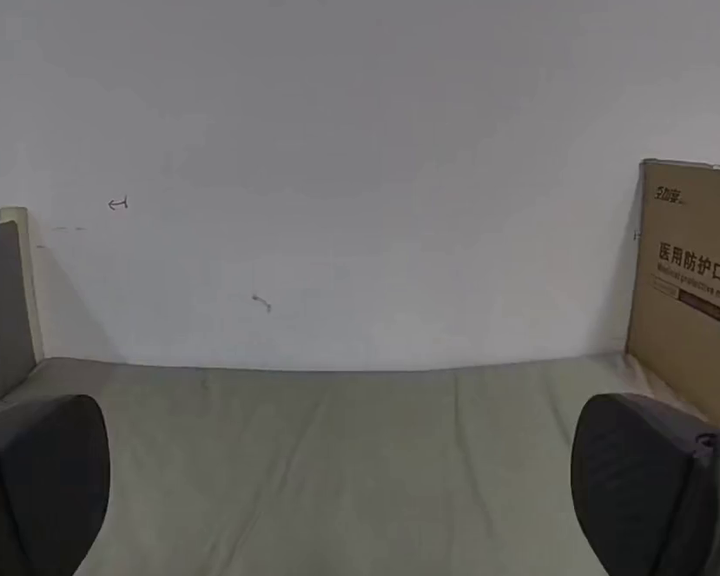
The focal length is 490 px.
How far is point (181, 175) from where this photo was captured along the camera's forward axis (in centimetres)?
101.5

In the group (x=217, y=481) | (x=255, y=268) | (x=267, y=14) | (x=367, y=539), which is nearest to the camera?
(x=367, y=539)

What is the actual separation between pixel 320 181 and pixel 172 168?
1.082 feet

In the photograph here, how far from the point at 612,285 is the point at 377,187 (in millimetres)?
651

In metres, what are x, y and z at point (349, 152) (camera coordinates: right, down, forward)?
(-0.021, -0.287, 1.023)

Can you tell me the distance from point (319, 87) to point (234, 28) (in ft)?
0.75

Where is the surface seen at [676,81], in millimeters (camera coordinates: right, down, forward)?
(813, -478, 1009)

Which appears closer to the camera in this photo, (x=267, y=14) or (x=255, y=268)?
(x=267, y=14)

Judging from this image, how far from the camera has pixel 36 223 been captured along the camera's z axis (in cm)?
101.9

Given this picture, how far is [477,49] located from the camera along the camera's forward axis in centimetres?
97.0

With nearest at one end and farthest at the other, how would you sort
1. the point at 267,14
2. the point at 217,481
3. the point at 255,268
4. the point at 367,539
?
the point at 367,539, the point at 217,481, the point at 267,14, the point at 255,268

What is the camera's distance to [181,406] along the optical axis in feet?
3.15

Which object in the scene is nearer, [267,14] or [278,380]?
[267,14]

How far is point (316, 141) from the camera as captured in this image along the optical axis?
1.01 metres

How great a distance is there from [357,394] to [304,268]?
0.30 m

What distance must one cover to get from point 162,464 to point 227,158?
63.2cm

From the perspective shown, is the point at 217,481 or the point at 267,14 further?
the point at 267,14

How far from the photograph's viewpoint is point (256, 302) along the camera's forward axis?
3.629ft

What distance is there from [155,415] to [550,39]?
1.17 metres

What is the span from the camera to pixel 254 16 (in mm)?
922

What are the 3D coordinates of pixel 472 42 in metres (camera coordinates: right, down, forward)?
(0.252, -0.526, 0.964)

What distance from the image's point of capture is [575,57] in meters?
0.98

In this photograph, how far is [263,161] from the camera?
3.338 ft
